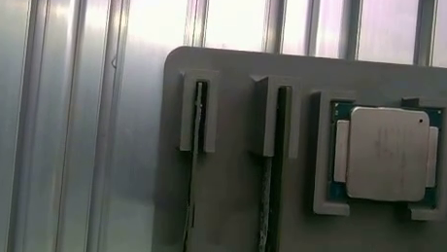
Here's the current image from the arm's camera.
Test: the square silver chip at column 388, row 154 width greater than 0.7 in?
yes
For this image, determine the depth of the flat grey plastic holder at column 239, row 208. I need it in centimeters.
18.6 cm
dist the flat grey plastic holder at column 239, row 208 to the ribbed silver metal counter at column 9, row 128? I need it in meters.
0.121 m
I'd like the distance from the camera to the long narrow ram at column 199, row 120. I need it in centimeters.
16.6 cm
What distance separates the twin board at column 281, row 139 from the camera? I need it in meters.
0.164 m
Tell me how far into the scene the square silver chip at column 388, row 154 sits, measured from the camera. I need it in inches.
6.9 in
